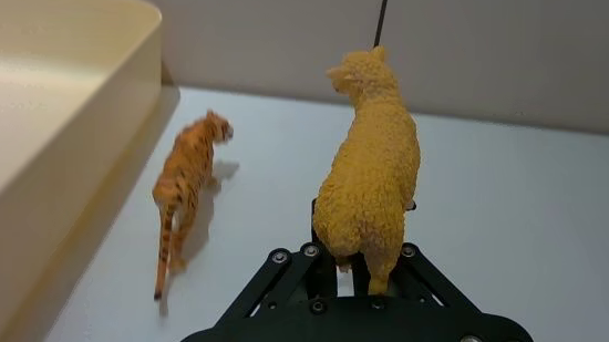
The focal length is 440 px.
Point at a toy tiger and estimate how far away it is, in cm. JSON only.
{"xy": [187, 172], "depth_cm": 24.7}
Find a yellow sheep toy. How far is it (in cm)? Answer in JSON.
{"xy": [367, 194], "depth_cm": 13.4}
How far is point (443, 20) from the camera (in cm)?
37.6
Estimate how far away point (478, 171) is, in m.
0.367
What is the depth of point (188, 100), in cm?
39.9
